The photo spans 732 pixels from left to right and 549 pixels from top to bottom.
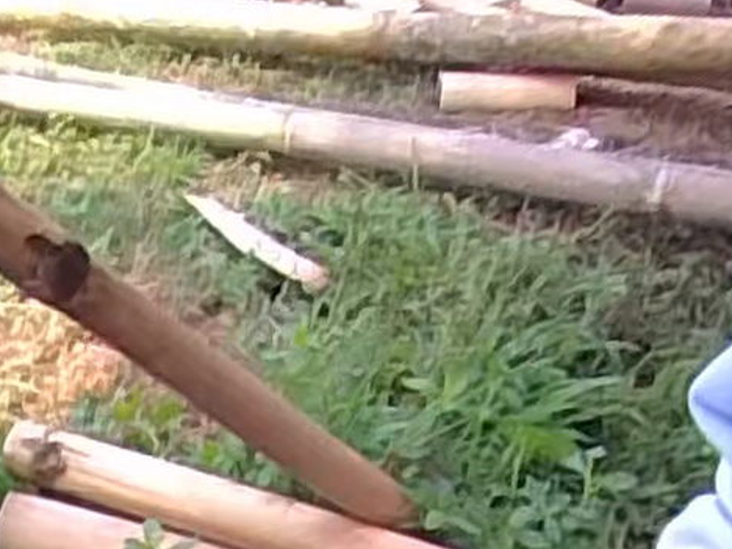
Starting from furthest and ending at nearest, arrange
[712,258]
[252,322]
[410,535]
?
[712,258] > [252,322] > [410,535]

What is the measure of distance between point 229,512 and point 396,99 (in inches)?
36.59

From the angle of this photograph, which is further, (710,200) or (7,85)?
(7,85)

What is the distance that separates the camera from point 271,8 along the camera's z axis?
6.441ft

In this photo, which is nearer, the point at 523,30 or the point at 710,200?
the point at 710,200

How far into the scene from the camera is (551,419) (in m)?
1.16

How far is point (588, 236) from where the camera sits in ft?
4.72

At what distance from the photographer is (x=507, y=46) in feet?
5.71

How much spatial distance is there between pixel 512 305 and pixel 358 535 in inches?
17.15

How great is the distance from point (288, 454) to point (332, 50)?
112.0 cm

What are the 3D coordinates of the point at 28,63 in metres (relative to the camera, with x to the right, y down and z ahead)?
(-0.524, -0.332, 1.889)

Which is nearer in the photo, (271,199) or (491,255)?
(491,255)

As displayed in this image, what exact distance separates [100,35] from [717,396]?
175.0 cm

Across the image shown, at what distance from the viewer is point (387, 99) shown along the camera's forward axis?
69.60 inches

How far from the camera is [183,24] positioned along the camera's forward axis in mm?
1965

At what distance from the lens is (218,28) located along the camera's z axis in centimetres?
194.3

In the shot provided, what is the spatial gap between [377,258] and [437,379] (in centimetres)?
24.7

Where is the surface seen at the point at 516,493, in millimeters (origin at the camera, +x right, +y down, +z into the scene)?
(122, 180, 1043)

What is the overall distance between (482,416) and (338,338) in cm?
18.9

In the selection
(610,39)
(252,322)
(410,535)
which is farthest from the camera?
(610,39)

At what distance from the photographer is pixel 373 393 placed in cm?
111.5

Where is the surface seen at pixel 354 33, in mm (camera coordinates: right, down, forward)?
(-21, -355, 1869)

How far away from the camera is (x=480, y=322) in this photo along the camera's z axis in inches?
50.33
